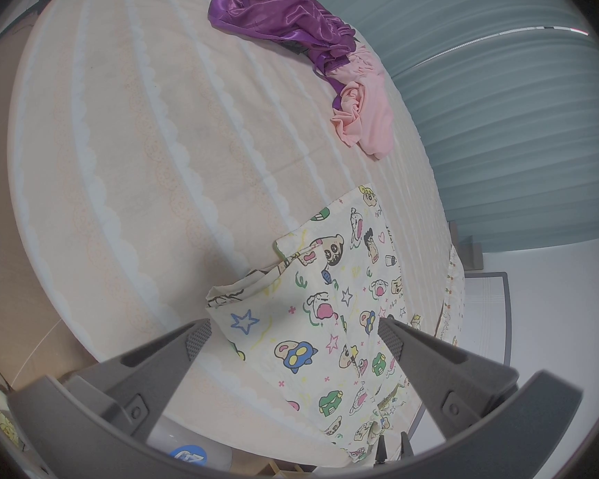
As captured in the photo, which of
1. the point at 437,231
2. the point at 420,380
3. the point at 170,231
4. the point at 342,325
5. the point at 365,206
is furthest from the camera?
the point at 437,231

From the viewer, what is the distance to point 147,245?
112mm

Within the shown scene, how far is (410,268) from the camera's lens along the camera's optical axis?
43.8 centimetres

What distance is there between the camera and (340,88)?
30.4 cm

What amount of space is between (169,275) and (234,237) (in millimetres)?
66

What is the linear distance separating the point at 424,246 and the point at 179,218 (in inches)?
27.63

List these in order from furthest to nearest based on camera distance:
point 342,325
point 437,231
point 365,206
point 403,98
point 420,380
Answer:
point 403,98
point 437,231
point 365,206
point 342,325
point 420,380

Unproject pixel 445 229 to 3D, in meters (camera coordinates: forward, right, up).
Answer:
(0.968, 0.947, 0.059)

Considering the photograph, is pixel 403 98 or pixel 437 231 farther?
pixel 403 98

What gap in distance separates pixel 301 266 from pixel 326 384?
176 millimetres

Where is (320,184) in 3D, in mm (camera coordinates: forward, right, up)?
(245, 29, 76)

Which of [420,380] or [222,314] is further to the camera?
[222,314]

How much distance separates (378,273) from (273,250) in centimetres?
22.3

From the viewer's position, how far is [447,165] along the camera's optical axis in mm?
1067

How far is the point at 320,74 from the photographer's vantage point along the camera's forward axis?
0.942ft

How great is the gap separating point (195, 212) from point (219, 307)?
0.083 meters

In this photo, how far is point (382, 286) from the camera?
0.323 metres

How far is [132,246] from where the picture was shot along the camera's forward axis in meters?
0.104

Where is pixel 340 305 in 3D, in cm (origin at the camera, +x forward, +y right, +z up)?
(24.6, 5.9, -9.5)

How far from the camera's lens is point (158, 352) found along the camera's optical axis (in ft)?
0.154

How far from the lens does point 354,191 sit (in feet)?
0.952

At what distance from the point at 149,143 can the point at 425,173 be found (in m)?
1.038

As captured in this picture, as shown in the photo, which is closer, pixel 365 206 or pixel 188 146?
pixel 188 146
